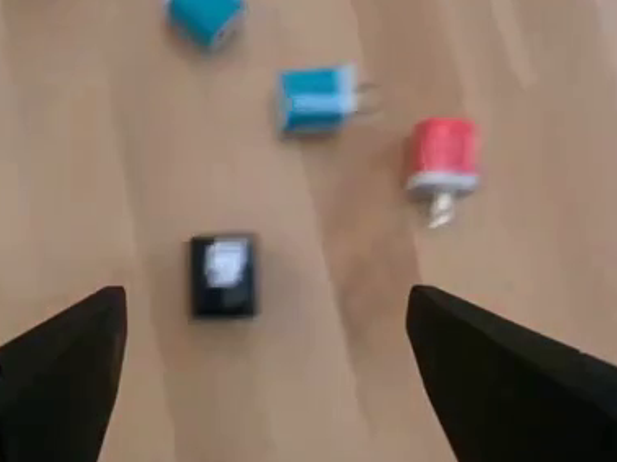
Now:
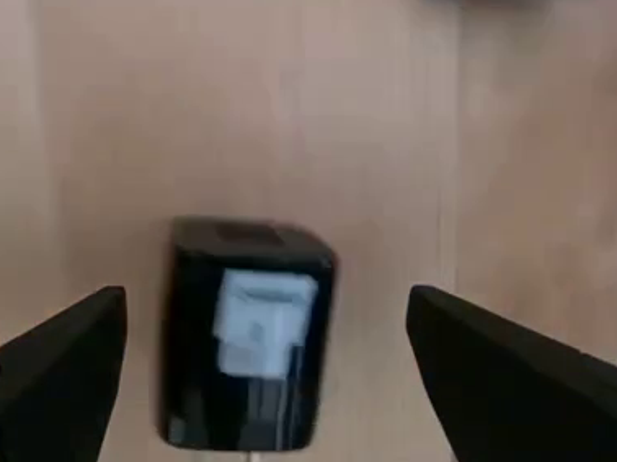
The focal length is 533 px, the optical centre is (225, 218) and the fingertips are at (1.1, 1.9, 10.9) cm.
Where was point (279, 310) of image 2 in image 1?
[233, 256]
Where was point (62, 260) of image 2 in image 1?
[140, 264]
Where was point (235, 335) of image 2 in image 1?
[216, 265]
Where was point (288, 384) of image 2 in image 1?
[240, 287]
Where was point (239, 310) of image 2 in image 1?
[214, 259]
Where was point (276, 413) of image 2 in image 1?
[238, 297]
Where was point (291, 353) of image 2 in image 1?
[239, 273]
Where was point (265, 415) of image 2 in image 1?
[231, 301]
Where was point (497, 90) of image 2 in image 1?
[323, 175]
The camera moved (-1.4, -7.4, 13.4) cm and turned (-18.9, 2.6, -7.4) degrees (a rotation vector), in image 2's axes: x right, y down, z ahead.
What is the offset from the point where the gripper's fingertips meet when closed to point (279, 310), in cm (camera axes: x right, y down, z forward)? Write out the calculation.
In image 1: (233, 256)
Lens distortion: small
With the camera's turn undone = (233, 256) rotated by (18.9, -2.6, 7.4) degrees = (215, 77)
Disparity in y = 77 - 310 = -233 px
Pixels from centre = 77 - 218 = -141 px
Depth = (focal length × move down - pixels from centre × move ahead) / disparity = (533 × (-7.4) - (-141) × 13.4) / (-233) = (-3944.2 - (-1889.4)) / (-233) = -2054.8 / (-233) = 8.8 cm
Right of the camera = (x - centre x) × depth / focal length = (279 - 225) × 8.8 / 533 = 0.9 cm
Down from the camera = (y - centre y) × depth / focal length = (310 - 218) × 8.8 / 533 = 1.5 cm
From the fingertips = (right, down, depth) - fingertips = (0.9, 1.5, 8.8) - (1.1, 1.9, 10.9) = (-0.2, -0.4, -2.1) cm
If I closed now, would that point be between the fingertips? maybe
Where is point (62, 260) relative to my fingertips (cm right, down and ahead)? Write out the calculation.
In image 1: (140, 264)
Lens distortion: small
With the camera's turn undone = (140, 264) rotated by (18.9, -2.6, 7.4) degrees = (118, 72)
Disparity in y = 72 - 260 = -188 px
Pixels from centre = 72 - 218 = -146 px
Depth = (focal length × move down - pixels from centre × move ahead) / disparity = (533 × (-7.4) - (-146) × 13.4) / (-188) = (-3944.2 - (-1956.4)) / (-188) = -1987.8 / (-188) = 10.6 cm
Right of the camera = (x - centre x) × depth / focal length = (62 - 225) × 10.6 / 533 = -3.2 cm
Down from the camera = (y - centre y) × depth / focal length = (260 - 218) × 10.6 / 533 = 0.8 cm
From the fingertips = (right, down, depth) - fingertips = (-3.2, 0.8, 10.6) - (1.1, 1.9, 10.9) = (-4.3, -1.1, -0.3) cm
If I closed now, would that point be between the fingertips? maybe
